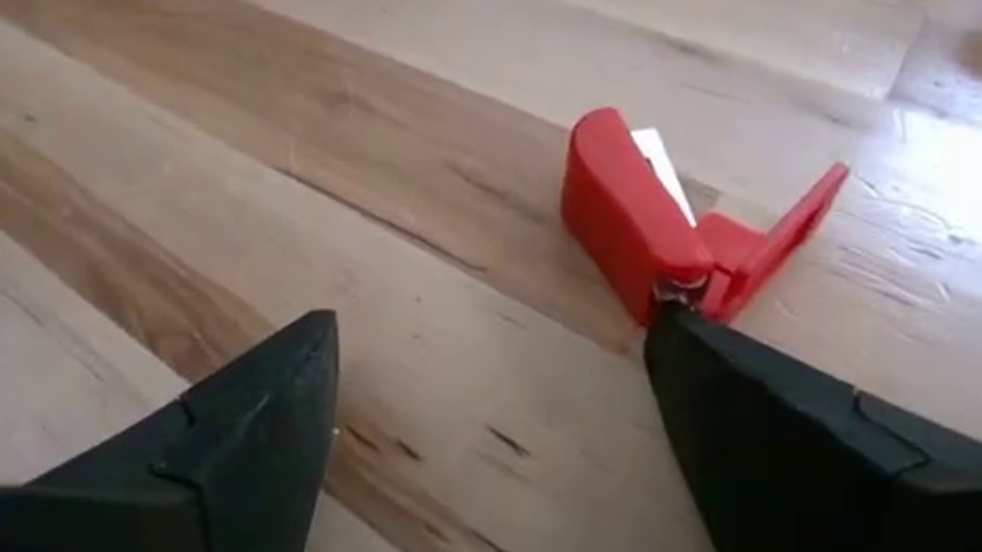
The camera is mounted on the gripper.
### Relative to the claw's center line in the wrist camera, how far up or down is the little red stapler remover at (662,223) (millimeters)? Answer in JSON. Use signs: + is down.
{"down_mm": -20}

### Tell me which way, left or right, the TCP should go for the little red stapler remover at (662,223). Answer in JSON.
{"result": "right"}

